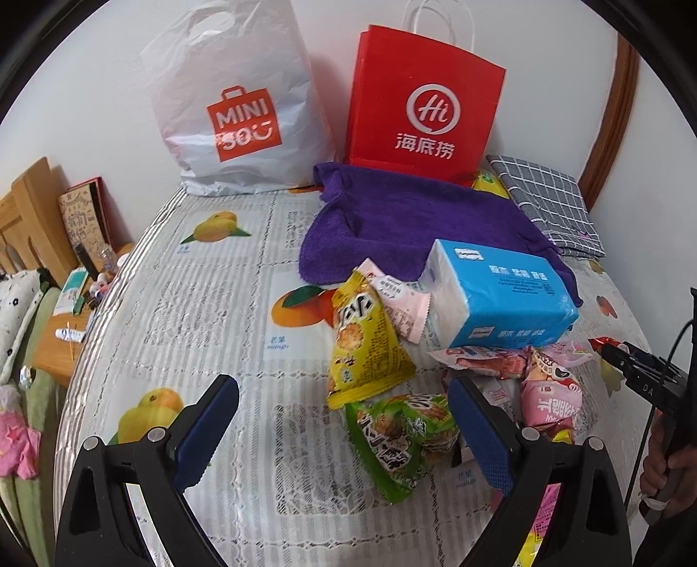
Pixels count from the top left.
camera distance the surface at (x=231, y=260) minus the surface at (x=454, y=386): 6.2 inches
range the surface at (x=268, y=219) to the surface at (x=122, y=350): 8.9 inches
larger camera distance the surface at (x=268, y=219) or the surface at (x=295, y=403): The surface at (x=268, y=219)
